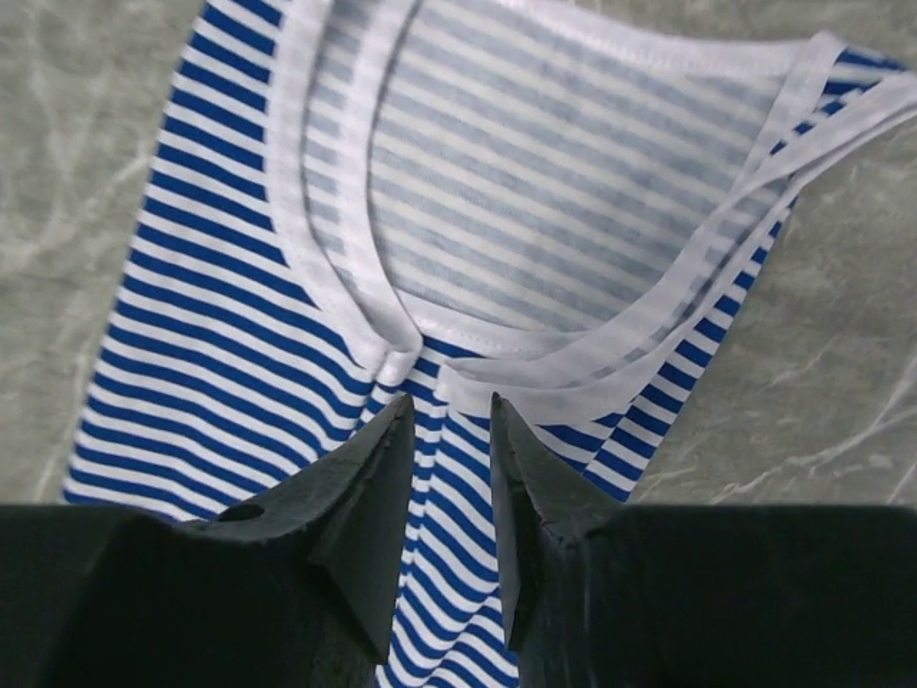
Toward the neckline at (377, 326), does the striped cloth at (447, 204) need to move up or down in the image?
down
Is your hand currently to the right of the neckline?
yes
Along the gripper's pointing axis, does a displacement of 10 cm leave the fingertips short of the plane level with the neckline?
no
